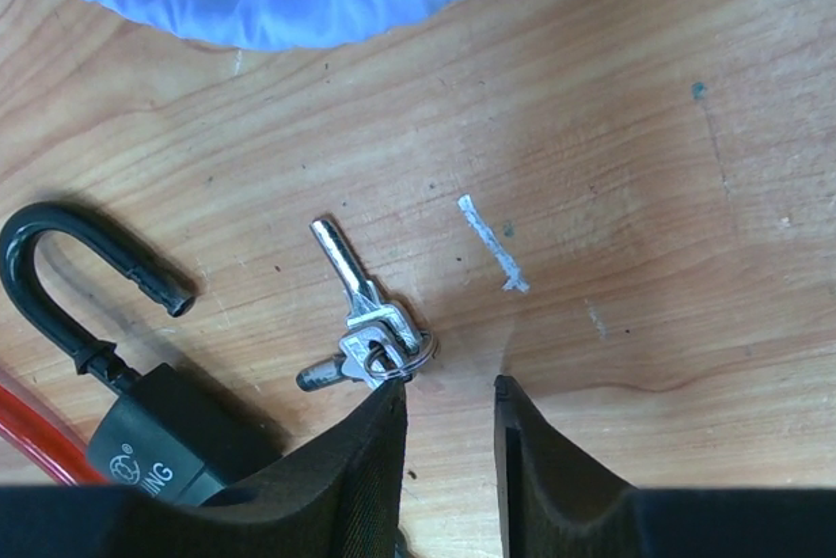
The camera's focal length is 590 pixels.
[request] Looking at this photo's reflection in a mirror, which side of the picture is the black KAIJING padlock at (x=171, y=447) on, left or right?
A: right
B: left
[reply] A: right
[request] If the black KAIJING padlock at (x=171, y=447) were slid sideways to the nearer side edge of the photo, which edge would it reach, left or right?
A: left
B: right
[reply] A: left
